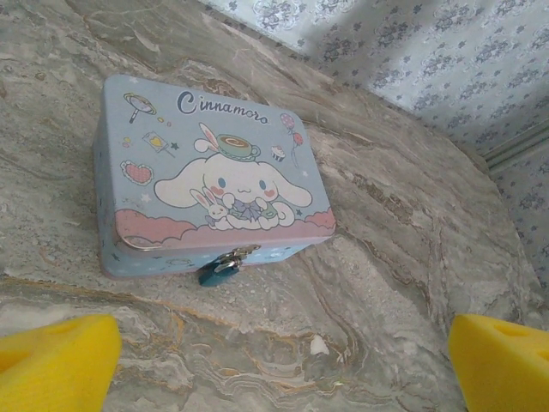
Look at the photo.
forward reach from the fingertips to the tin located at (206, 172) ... 0.154 m
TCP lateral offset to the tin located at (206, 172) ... left 0.051 m
